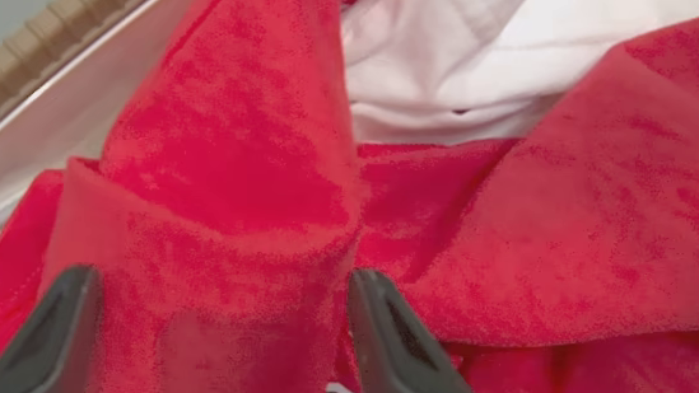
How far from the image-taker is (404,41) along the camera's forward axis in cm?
15.5

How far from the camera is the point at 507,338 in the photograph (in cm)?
13.6

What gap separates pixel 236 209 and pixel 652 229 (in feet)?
0.283

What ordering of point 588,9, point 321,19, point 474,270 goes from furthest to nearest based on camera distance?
point 588,9, point 474,270, point 321,19

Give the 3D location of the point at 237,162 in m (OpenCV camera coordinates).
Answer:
(-0.020, -0.006, 0.110)

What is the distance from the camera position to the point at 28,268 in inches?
5.21

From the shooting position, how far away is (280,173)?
0.354 feet

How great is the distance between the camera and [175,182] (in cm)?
11.0

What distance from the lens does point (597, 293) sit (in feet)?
0.445

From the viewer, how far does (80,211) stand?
0.105 meters

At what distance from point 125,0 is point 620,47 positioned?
0.418 feet

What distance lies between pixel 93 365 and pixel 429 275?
7.5 cm

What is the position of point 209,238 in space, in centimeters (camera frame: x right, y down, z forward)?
(-2.2, 0.6, 9.6)

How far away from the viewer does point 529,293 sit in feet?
0.447

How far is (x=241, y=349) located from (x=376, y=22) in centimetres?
9.0

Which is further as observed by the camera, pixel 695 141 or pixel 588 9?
pixel 588 9

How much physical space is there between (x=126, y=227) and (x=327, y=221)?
34 millimetres

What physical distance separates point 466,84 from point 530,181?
3.0 centimetres

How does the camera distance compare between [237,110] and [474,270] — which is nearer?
[237,110]

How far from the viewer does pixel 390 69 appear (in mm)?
158

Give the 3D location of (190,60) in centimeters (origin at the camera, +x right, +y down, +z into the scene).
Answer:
(-2.9, -2.5, 11.3)

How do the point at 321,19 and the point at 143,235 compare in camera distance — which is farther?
the point at 321,19

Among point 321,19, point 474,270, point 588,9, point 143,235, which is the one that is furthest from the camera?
point 588,9
